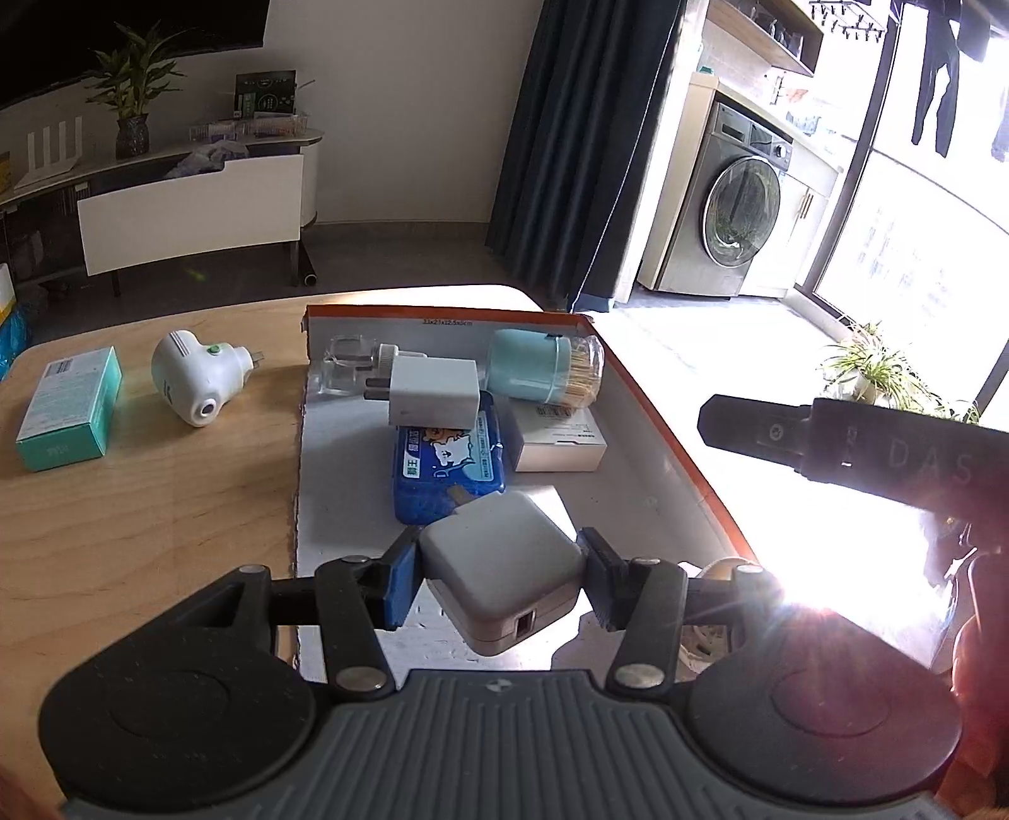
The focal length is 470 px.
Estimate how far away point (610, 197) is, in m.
1.108
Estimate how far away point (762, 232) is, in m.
1.680
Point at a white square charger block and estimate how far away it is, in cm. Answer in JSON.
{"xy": [497, 549], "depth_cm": 12.8}
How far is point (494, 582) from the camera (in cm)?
12.0
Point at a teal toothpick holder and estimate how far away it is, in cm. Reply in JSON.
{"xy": [542, 364], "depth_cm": 28.5}
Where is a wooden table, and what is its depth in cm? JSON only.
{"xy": [158, 506], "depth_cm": 21.9}
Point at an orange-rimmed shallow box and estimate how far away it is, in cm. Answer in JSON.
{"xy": [661, 429], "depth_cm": 29.0}
